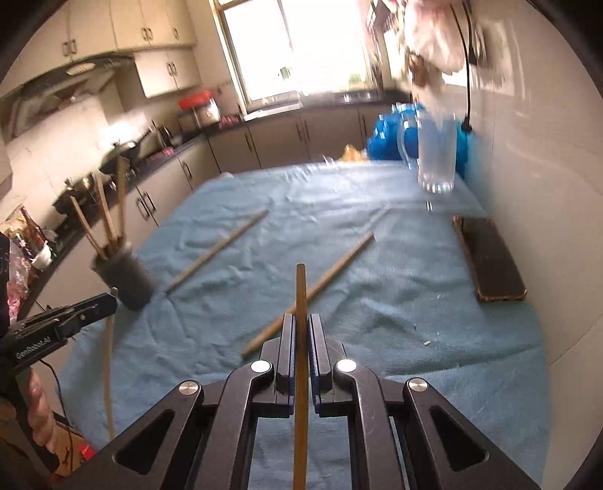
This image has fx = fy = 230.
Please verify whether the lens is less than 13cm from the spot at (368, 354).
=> Nope.
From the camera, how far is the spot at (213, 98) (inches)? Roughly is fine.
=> 66in.
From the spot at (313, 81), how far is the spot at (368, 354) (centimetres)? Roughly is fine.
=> 209cm.
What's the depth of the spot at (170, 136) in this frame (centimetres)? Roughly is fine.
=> 151cm.
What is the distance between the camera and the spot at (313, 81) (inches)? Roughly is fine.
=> 60in.
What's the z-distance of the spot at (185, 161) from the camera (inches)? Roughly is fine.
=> 51in.
